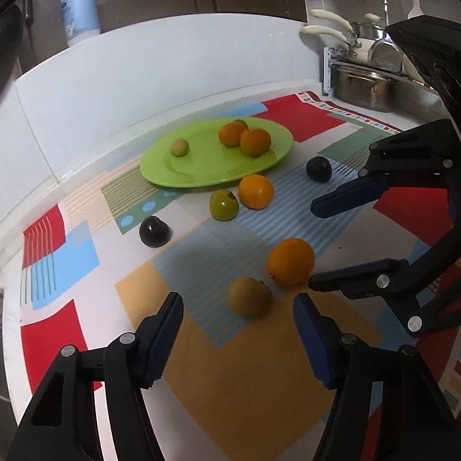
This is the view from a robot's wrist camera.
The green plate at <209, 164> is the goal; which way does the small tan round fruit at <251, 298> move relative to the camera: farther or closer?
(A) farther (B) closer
A
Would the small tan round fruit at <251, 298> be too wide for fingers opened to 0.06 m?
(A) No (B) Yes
A
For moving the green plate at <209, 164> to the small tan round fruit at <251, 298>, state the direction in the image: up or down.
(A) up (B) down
B
